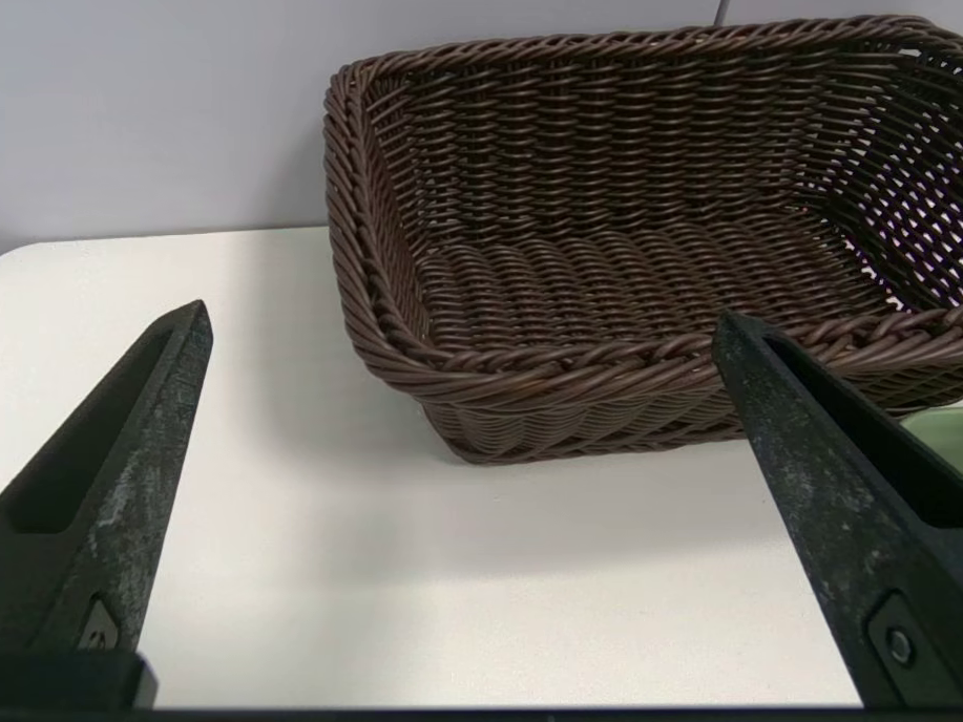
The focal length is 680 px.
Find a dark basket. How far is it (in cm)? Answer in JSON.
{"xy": [808, 174], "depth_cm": 36.4}
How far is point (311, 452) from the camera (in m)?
0.298
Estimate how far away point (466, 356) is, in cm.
19.8
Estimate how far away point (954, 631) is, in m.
0.068
